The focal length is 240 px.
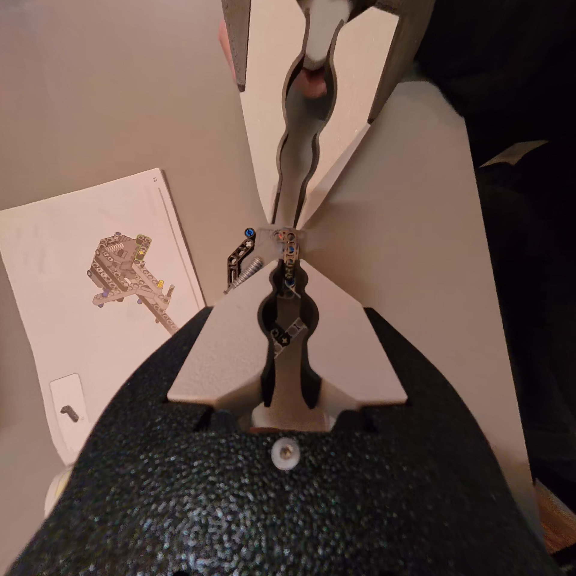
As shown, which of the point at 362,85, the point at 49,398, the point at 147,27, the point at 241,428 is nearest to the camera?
the point at 241,428

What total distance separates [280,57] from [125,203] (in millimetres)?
153

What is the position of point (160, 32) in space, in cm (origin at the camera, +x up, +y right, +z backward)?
(21.1, -10.5, -19.9)

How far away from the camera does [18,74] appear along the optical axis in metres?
0.19

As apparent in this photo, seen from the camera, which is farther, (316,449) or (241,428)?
(241,428)

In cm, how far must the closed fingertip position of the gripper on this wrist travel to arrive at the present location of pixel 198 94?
17.1

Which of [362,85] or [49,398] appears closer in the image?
[362,85]

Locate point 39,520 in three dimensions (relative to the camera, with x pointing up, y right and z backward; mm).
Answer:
(-168, -179, -174)

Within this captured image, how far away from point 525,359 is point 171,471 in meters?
0.29

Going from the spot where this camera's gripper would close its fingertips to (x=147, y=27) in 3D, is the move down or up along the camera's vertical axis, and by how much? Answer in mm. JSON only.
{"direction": "up", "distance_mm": 200}

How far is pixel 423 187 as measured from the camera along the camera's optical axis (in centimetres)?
21.6

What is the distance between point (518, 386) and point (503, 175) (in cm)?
22.5

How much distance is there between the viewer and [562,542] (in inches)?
23.37

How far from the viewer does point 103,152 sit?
0.19 meters

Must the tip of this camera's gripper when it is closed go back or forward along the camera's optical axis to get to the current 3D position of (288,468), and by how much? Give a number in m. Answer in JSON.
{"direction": "back", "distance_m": 0.102}

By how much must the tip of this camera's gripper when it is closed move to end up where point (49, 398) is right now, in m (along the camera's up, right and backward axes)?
(-0.095, -0.175, -0.025)

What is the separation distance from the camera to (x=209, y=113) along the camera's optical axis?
0.659 ft

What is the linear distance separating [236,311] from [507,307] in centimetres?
26.2

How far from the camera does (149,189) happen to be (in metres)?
0.19

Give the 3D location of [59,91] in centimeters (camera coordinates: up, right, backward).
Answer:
(15.5, -17.9, -19.0)

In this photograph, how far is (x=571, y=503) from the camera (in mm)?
327

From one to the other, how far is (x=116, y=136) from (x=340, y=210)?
0.625 ft

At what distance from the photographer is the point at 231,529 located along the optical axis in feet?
0.13

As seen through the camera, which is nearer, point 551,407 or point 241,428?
point 241,428

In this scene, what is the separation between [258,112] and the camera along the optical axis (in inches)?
4.72

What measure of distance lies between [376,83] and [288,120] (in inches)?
4.31

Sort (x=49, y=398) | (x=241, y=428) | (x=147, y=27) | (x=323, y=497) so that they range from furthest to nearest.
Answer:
(x=147, y=27) → (x=49, y=398) → (x=241, y=428) → (x=323, y=497)
